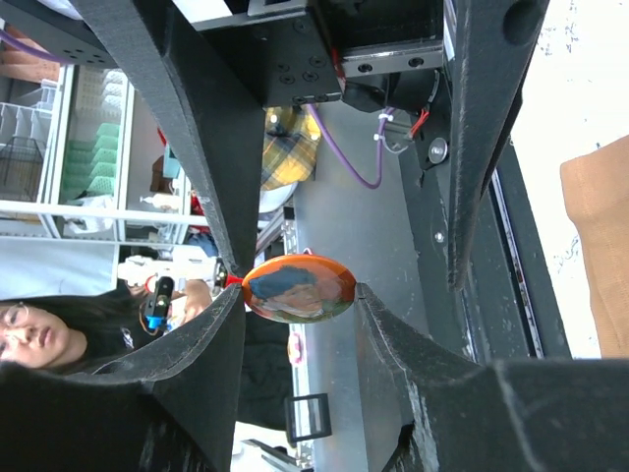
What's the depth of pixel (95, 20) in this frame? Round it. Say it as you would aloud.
Eleven centimetres
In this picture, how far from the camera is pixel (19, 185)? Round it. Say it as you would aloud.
One hundred ninety-one centimetres
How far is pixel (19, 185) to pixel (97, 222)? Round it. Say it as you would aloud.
Thirty-nine centimetres
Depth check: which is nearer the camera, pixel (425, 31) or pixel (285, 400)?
Pixel (425, 31)
